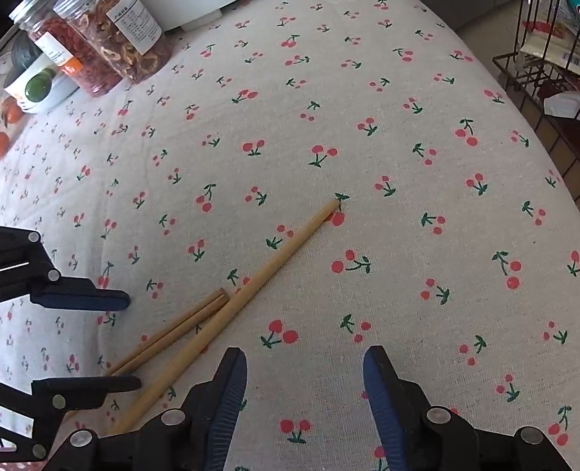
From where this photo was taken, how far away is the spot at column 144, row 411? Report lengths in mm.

144 mm.

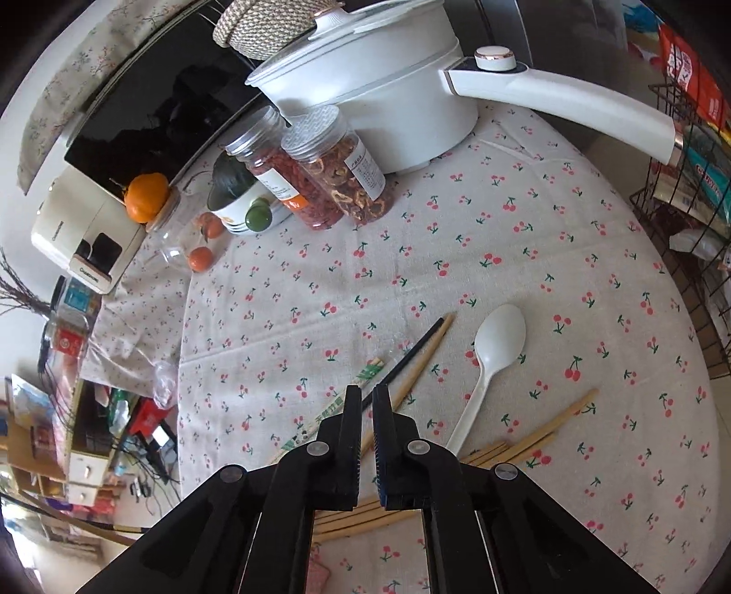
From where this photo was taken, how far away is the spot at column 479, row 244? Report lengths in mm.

217 mm.

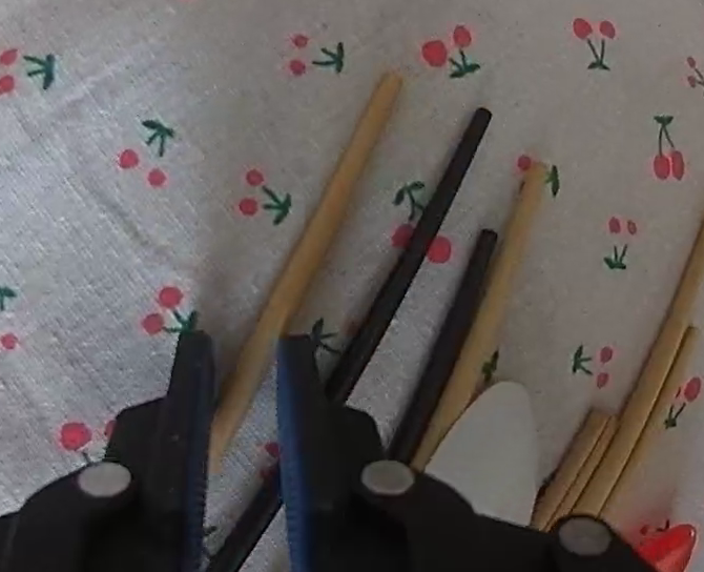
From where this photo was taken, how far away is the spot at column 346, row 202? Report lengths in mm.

130 mm.

